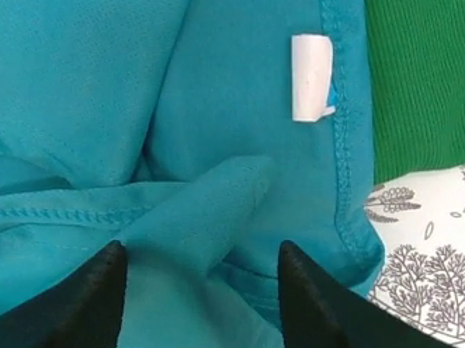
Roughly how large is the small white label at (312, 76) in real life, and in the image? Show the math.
Actual span ≈ 2.6 cm
Edges: (311, 34), (314, 121)
Span in pixels = √((314 − 311)² + (121 − 34)²) = 87 px
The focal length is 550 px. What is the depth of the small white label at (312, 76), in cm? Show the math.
Depth = focal length × actual span ÷ span in pixels = 550 × 2.6 ÷ 87 = 16.4 cm
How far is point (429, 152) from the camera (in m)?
0.188
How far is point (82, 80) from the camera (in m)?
0.176
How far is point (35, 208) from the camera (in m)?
0.191
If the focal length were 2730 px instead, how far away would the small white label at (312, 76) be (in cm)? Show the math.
Depth = focal length × actual span ÷ span in pixels = 2730 × 2.6 ÷ 87 = 81.6 cm
